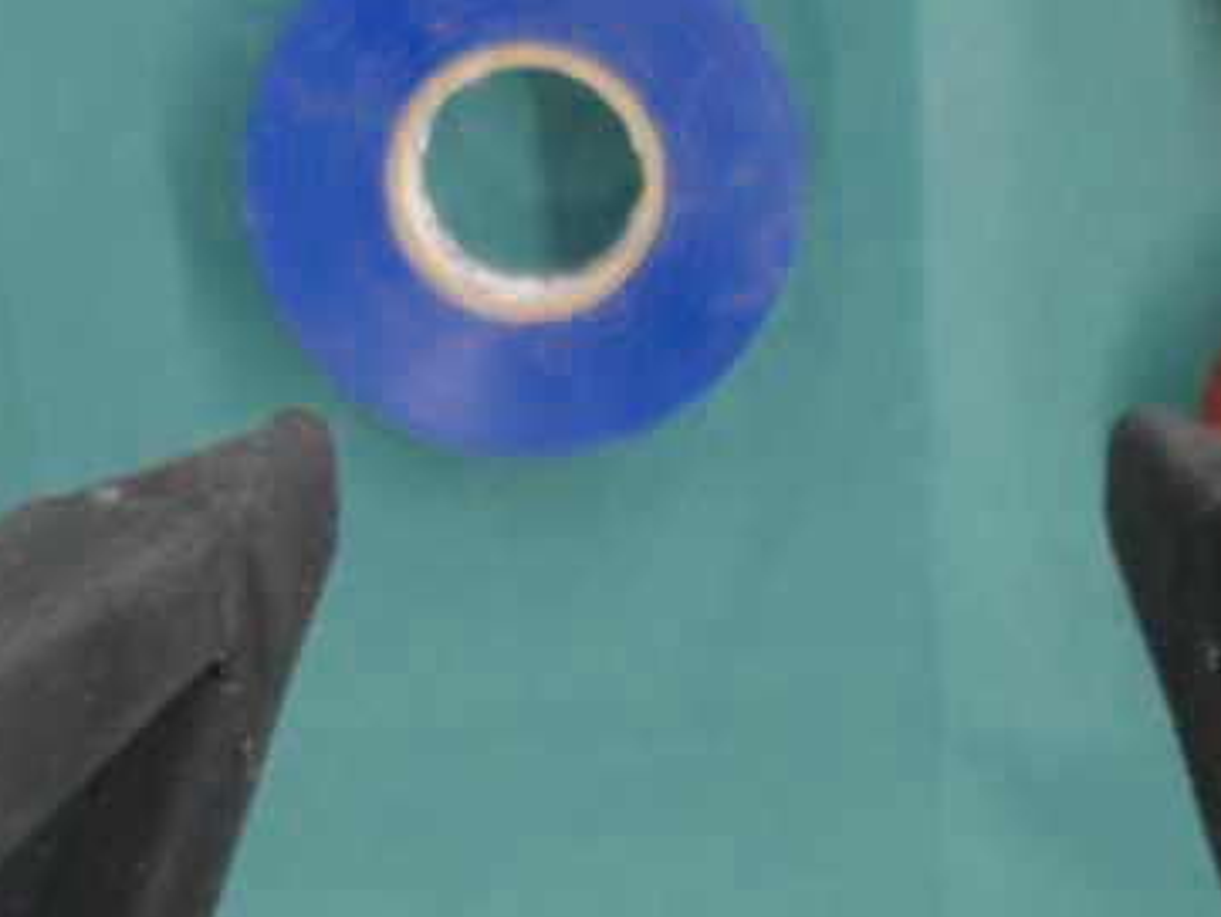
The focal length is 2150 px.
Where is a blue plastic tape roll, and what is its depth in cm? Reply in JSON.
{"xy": [488, 360], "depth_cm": 29.6}
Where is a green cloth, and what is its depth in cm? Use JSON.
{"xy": [722, 773], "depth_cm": 32.6}
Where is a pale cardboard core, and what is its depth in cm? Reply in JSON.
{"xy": [519, 299], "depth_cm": 29.8}
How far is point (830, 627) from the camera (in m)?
0.321
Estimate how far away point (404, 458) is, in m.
0.314
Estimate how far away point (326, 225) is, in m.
0.292
